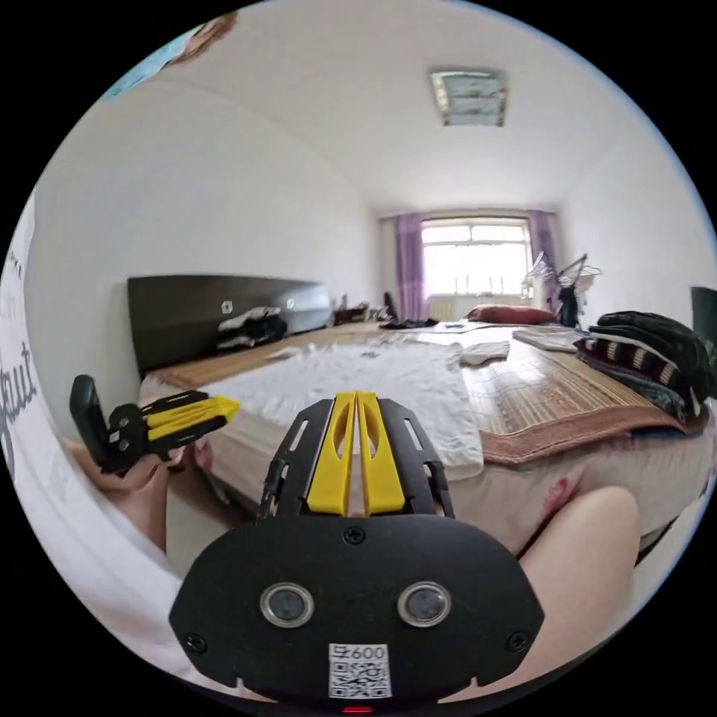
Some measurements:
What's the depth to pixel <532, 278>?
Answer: 106 in from the camera.
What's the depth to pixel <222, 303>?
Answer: 54 in from the camera.
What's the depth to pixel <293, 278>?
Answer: 85 in from the camera.
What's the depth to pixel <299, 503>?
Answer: 2 in from the camera.
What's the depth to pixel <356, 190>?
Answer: 115 in from the camera.
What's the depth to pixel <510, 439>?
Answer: 10 in from the camera.
